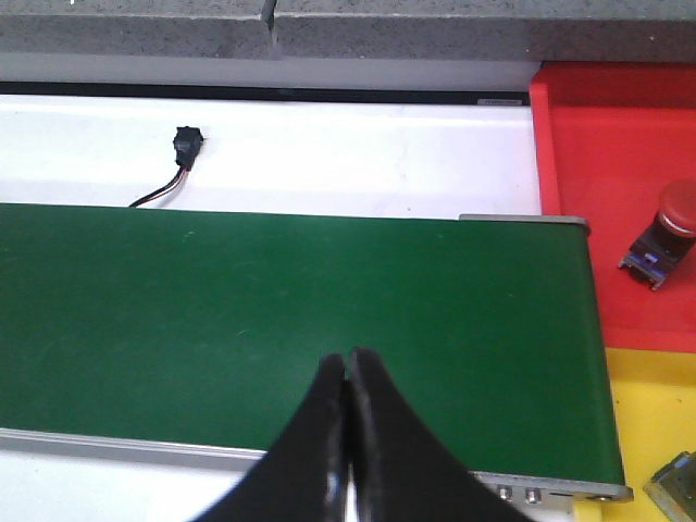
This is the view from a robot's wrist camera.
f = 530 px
How far does the arm still need to advance before the fingertips are even with the smooth green conveyor belt? Answer in cm.
Answer: I'd say 18.0 cm.
How far forward until the jaws are level with the yellow tray at pixel x=654, y=383? Answer in cm.
Answer: Around 18.9 cm forward.
Q: in the tool frame, how should the end effector translate to align with the red tray at pixel x=614, y=124? Answer in cm.
Answer: The move is 21.9 cm right and 1.0 cm up.
How far to the left or right of where the gripper is pointing is the yellow tray at pixel x=654, y=383? Answer in cm.
Answer: Something like 18.8 cm right.
What's the along-axis gap between the gripper tips and the red tray at pixel x=614, y=124? Answer in cm.
Answer: The red tray at pixel x=614, y=124 is 36.0 cm ahead.
How far off is the small black connector at pixel x=189, y=138 from the hand's fingertips? Answer in cm.
Answer: Around 40.1 cm, I'd say.
Relative to where the hand is now, is the smooth green conveyor belt left or right?
Answer: Left.
